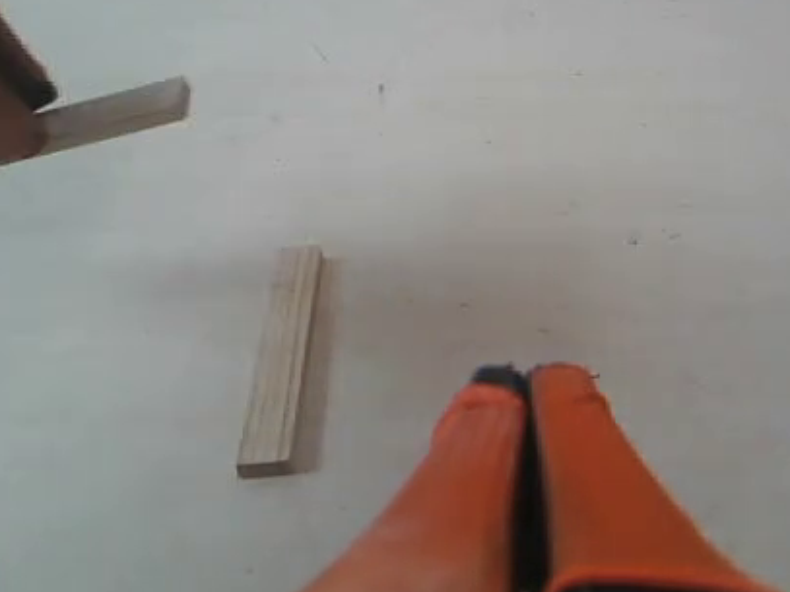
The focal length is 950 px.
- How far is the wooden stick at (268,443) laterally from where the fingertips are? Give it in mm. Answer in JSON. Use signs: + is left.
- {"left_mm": 87}
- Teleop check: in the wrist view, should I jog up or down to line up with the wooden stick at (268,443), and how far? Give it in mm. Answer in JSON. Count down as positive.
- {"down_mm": 123}
